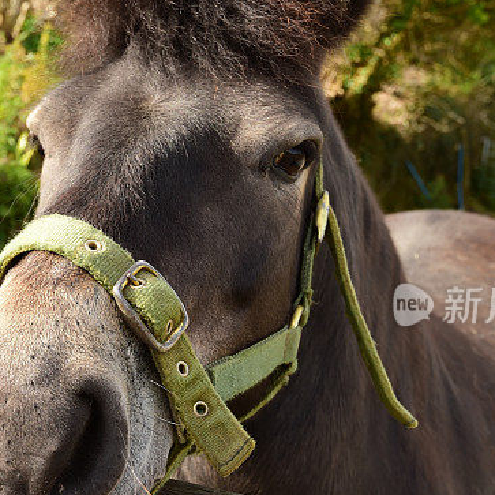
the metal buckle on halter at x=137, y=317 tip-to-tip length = 48 millimetres
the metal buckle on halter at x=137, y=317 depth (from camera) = 618 millimetres
